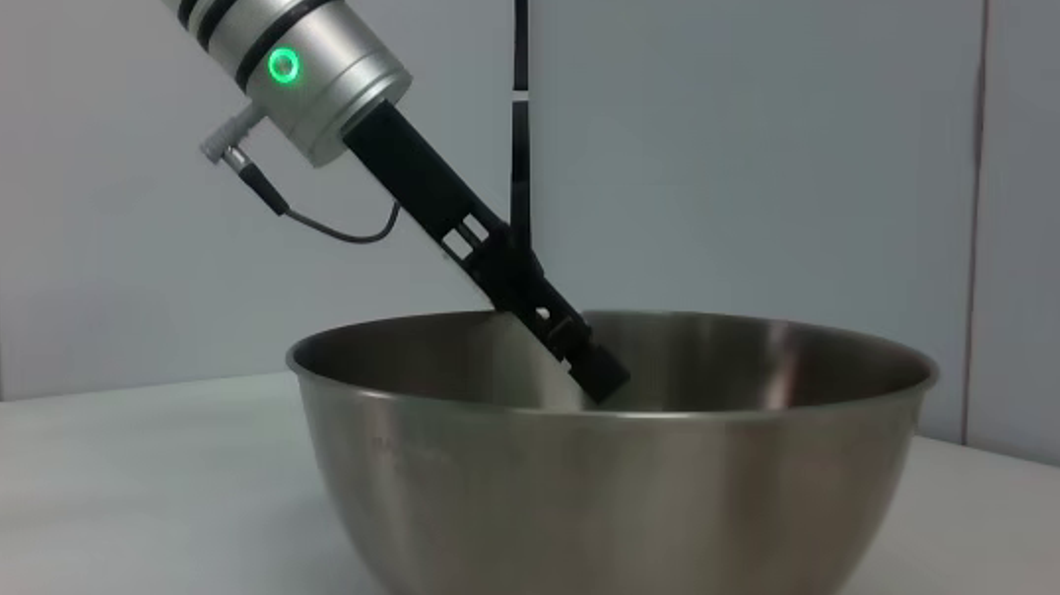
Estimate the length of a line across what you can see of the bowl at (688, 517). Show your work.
True size: about 18.5 cm
Edge pixels: (328, 486), (895, 486)
Size in the image = 895 - 328 = 567 px
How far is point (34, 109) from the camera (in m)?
0.779
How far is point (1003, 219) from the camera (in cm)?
64.4
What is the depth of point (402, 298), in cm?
94.6
